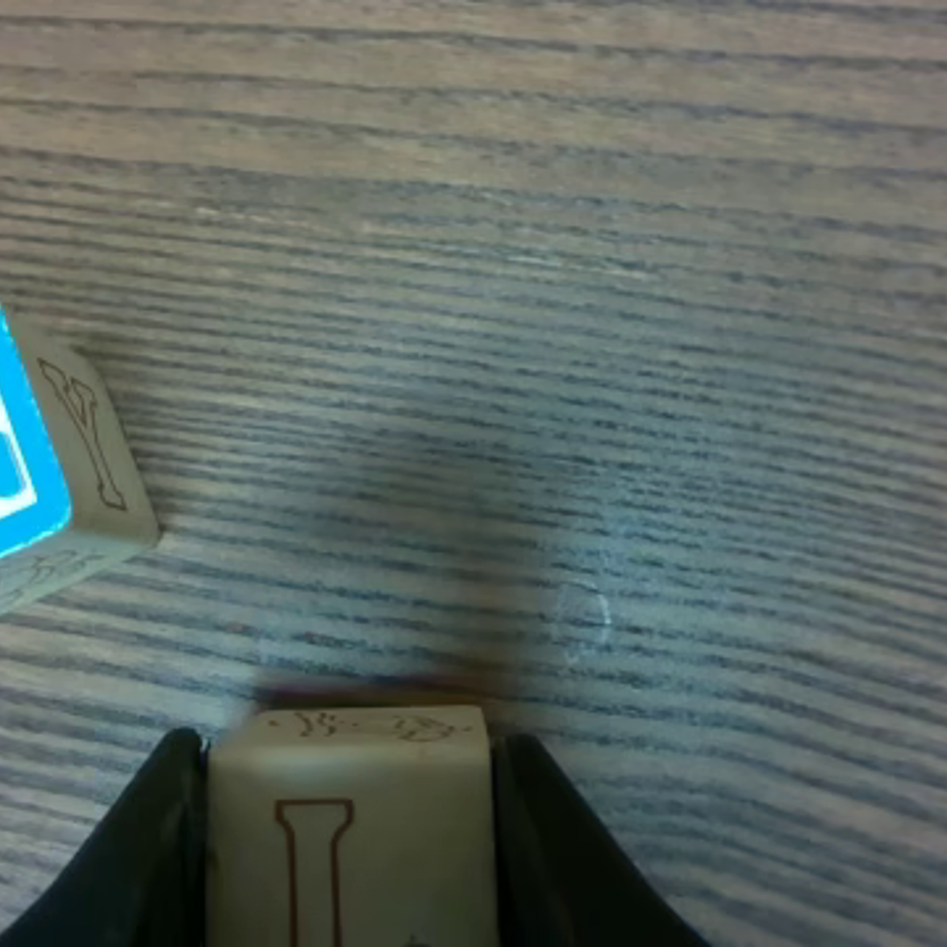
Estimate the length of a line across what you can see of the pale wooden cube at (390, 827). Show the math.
True span ≈ 2.7 cm
Edges: (209, 827), (493, 827)
Apparent span = 493 − 209 = 284 px
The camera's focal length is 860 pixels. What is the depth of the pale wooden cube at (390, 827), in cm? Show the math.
Depth = focal length × true span ÷ apparent span = 860 × 2.7 ÷ 284 = 8.2 cm
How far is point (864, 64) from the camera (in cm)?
12.7
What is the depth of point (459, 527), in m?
0.121
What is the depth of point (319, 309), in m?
0.128
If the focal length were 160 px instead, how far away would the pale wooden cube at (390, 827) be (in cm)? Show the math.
Depth = focal length × true span ÷ apparent span = 160 × 2.7 ÷ 284 = 1.5 cm
